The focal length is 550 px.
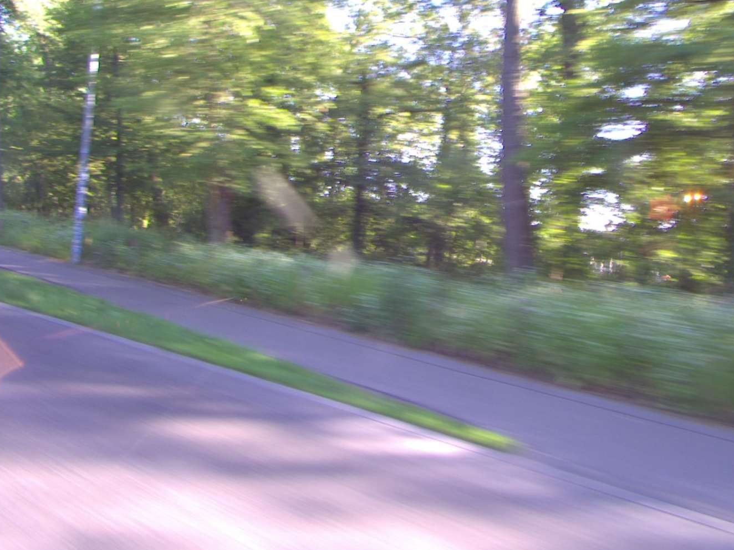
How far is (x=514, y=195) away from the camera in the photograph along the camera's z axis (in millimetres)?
12650

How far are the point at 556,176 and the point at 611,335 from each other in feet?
18.8

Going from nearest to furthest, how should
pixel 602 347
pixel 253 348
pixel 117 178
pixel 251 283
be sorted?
pixel 602 347 < pixel 253 348 < pixel 251 283 < pixel 117 178

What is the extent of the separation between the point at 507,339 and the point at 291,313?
438 centimetres

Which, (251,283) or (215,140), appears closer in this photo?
(251,283)

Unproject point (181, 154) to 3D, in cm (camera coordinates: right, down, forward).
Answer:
(-477, -299, 1448)

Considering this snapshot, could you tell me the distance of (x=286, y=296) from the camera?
10669 mm

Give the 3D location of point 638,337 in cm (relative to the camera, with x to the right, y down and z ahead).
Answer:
(328, 73, 638)

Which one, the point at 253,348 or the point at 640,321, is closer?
the point at 640,321

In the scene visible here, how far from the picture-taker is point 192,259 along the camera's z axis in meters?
12.5

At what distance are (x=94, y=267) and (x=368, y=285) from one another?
9149 mm

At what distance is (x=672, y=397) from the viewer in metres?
6.21

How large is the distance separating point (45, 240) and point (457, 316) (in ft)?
47.6

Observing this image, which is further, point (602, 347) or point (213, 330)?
point (213, 330)

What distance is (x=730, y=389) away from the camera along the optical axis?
19.3 feet

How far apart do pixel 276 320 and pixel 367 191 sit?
8249mm

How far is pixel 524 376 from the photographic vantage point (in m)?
7.29

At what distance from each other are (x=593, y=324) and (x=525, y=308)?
945 mm

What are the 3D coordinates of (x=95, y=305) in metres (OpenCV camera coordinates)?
(-4.43, 0.48, 9.33)

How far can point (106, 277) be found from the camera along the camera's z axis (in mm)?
13733

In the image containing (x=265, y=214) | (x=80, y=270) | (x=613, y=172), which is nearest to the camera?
(x=613, y=172)

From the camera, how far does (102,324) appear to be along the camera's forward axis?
798 centimetres

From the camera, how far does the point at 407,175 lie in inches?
600
